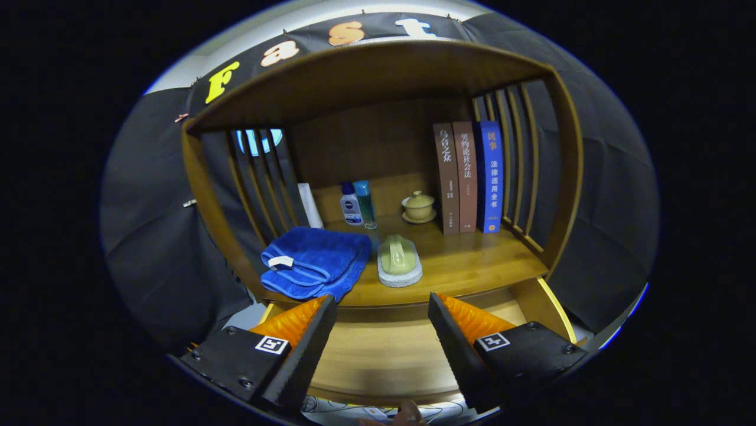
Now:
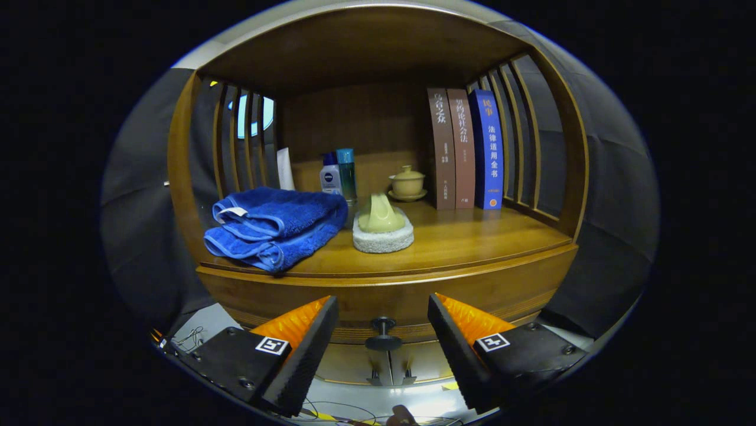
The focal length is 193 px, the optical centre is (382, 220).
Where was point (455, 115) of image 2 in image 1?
[460, 151]
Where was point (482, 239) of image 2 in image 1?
[478, 271]
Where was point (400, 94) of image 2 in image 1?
[405, 115]
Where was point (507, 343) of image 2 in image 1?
on the gripper
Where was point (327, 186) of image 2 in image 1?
[348, 211]
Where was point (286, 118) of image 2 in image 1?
[296, 145]
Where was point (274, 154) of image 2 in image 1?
[295, 185]
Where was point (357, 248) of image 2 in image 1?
[382, 283]
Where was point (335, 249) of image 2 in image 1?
[366, 283]
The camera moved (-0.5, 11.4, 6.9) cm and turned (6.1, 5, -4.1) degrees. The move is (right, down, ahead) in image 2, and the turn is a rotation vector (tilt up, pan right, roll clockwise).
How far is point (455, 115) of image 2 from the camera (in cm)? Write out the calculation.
Same point in image 1: (460, 151)
Lens distortion: too large to triangulate
Depth ≈ 28.2 cm
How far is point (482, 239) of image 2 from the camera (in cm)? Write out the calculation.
Same point in image 1: (478, 271)
Lens distortion: too large to triangulate
Depth ≈ 21.9 cm
